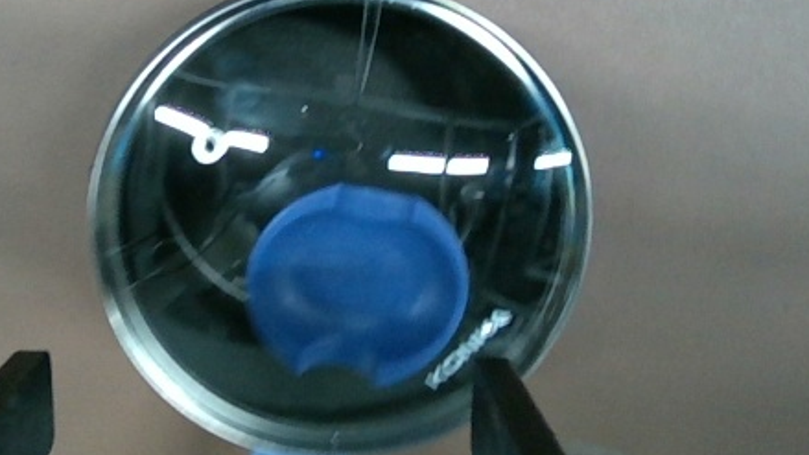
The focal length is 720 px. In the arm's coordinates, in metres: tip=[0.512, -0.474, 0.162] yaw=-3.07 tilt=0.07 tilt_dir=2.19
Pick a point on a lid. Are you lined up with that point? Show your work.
Lid: pixel (352, 266)
Where the gripper would land: (266, 338)
Error right in the picture ≈ 0.025 m
Error up in the picture ≈ 0.020 m
Picture right, in the arm's axes = (cos(yaw), sin(yaw)) = (cos(-3.07), sin(-3.07)) = (-0.997, -0.072)
Picture up, in the arm's axes = (-sin(yaw), cos(yaw)) = (0.072, -0.997)
Move = error right × picture right + error up × picture up = 0.025 × (-0.997, -0.072) + 0.020 × (0.072, -0.997) = (-0.023, -0.022) m
New position = tip + move = (0.512, -0.474) + (-0.023, -0.022) = (0.489, -0.496) m
Length of the move = √((-0.023)² + (-0.022)²) = 0.032 m
Lined up (within 0.02 m)? 0.032 ≥ 0.02, so no
